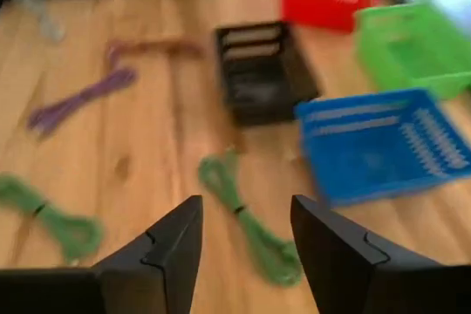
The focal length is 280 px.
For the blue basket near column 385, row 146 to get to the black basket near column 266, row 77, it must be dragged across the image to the left.
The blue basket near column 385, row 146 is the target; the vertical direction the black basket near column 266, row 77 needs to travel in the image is down.
